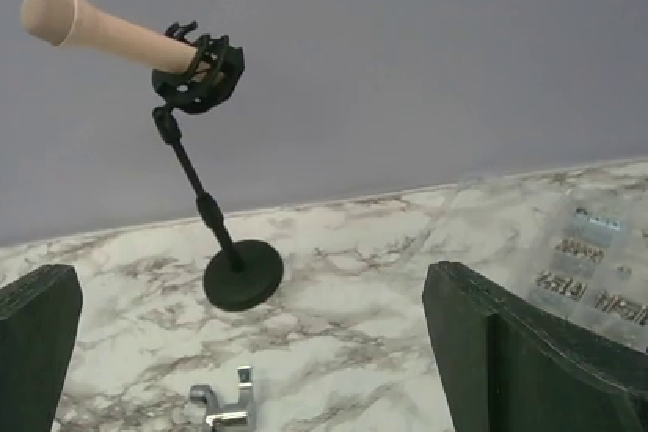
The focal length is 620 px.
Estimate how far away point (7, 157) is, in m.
0.90
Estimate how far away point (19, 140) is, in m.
0.88
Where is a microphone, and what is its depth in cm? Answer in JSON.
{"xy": [60, 18], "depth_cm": 50.2}
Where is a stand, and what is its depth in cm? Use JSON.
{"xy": [245, 270], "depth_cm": 80.9}
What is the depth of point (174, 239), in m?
0.92
